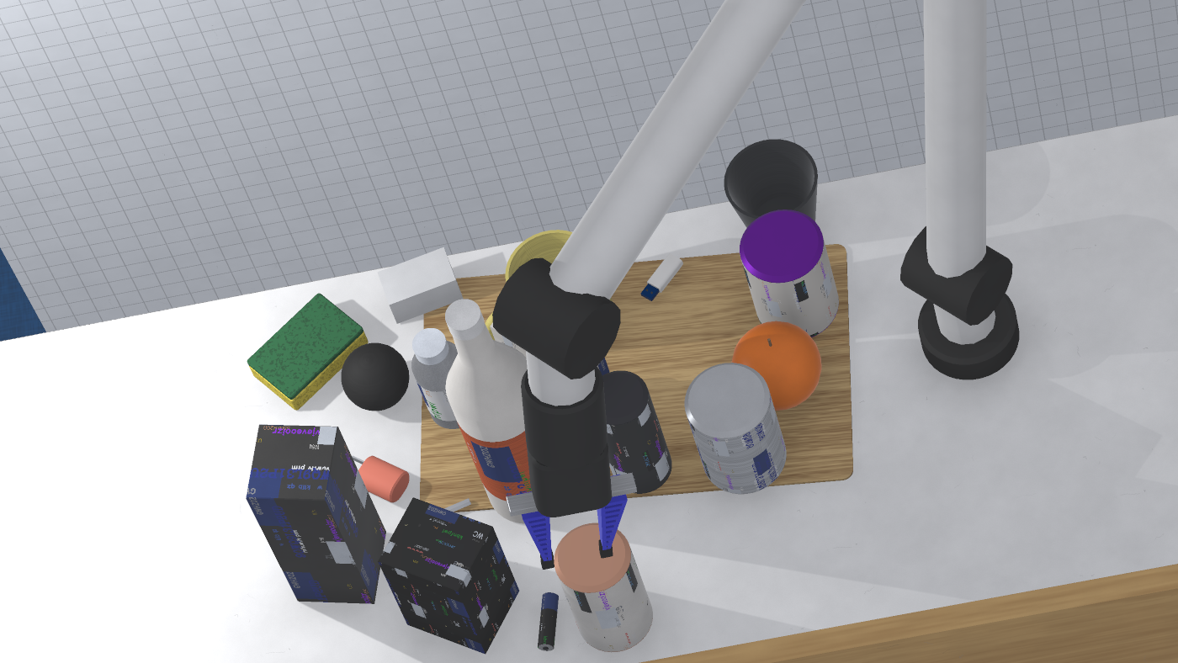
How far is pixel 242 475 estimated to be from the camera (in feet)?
13.955

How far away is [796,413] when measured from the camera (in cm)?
418.3

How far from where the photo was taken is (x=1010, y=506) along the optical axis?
410.3 centimetres

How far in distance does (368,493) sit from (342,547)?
78mm

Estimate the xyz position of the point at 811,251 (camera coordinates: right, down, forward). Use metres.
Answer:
(0.193, -0.069, 4.133)

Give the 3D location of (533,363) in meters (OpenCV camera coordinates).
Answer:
(-0.042, 0.024, 3.595)

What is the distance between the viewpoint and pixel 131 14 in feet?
14.832

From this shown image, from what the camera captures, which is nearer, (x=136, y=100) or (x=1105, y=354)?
(x=1105, y=354)

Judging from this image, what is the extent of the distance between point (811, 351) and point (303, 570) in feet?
1.577

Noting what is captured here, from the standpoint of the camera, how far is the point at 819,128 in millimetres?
4821

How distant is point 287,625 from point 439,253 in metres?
0.373

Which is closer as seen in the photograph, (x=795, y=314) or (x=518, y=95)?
(x=795, y=314)

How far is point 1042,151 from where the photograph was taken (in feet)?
14.030

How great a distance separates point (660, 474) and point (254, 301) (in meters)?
0.442

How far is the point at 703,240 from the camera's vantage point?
429.2 cm

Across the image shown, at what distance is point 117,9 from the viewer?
451.1cm
